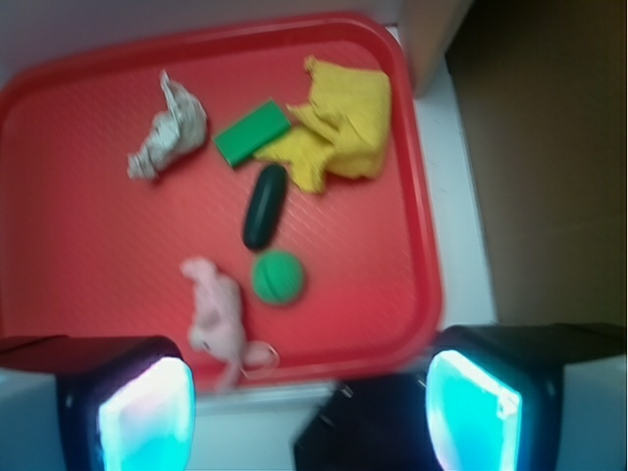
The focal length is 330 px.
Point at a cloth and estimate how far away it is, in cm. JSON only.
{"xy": [340, 136], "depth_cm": 22.7}
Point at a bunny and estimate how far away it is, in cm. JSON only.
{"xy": [217, 331], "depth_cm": 23.9}
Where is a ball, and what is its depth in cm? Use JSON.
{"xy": [278, 277], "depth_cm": 24.2}
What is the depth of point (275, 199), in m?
0.26
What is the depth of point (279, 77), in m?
0.29
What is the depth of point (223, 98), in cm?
29.1
